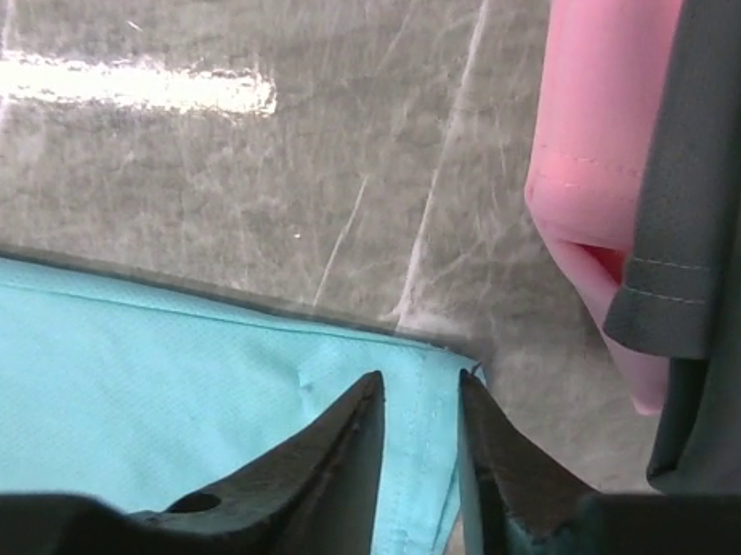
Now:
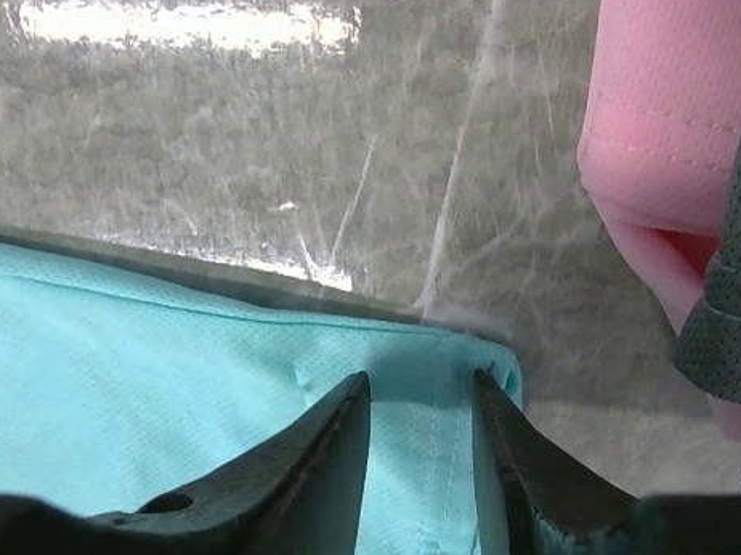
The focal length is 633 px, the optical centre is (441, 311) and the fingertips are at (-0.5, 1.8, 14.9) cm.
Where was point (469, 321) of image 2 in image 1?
[437, 325]
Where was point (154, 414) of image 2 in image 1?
[157, 420]
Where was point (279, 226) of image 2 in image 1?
[282, 246]
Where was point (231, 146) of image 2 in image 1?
[247, 180]
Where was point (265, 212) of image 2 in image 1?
[271, 234]
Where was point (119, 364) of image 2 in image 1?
[132, 372]
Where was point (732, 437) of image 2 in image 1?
[642, 406]
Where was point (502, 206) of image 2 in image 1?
[466, 231]
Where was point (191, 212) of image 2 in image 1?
[206, 234]
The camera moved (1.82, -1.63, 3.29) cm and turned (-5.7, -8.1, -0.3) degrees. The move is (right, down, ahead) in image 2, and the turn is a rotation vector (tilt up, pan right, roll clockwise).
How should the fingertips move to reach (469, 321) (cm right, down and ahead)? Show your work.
Match in image 1: (437, 325)
Lens distortion: small
Without the rotation = (437, 325) rotated by (5.7, 8.1, 0.3) degrees = (527, 262)
Parallax in y = 262 - 321 = -59 px
Pixels from centre = 262 - 311 = -49 px
Depth = (focal length · move down - pixels from centre · move ahead) / parallax = (633 · (-1.63) - (-49) · 3.29) / (-59) = (-1031.79 - (-161.21)) / (-59) = -870.58 / (-59) = 14.8 cm
Right of the camera = (x - centre x) · depth / focal length = (469 - 441) · 14.8 / 633 = 0.7 cm
Down from the camera = (y - centre y) · depth / focal length = (321 - 311) · 14.8 / 633 = 0.2 cm
Offset = (right, down, depth) - fingertips = (0.7, 0.2, 14.8) - (-0.5, 1.8, 14.9) = (1.2, -1.6, -0.1) cm
Would the fingertips close on that exact spot? maybe
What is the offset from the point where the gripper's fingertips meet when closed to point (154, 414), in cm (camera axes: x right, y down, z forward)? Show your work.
Match in image 1: (157, 420)
Lens distortion: small
Without the rotation = (157, 420) rotated by (5.7, 8.1, 0.3) degrees = (261, 351)
Parallax in x = 261 - 154 = 107 px
Pixels from centre = 261 - 441 = -180 px
Depth = (focal length · move right - pixels from centre · move ahead) / parallax = (633 · 1.82 - (-180) · 3.29) / 107 = (1152.06 - (-592.2)) / 107 = 1744.26 / 107 = 16.3 cm
Right of the camera = (x - centre x) · depth / focal length = (154 - 441) · 16.3 / 633 = -7.4 cm
Down from the camera = (y - centre y) · depth / focal length = (414 - 311) · 16.3 / 633 = 2.7 cm
Offset = (right, down, depth) - fingertips = (-7.4, 2.7, 16.3) - (-0.5, 1.8, 14.9) = (-6.9, 0.9, 1.4) cm
Would the fingertips close on that exact spot? no
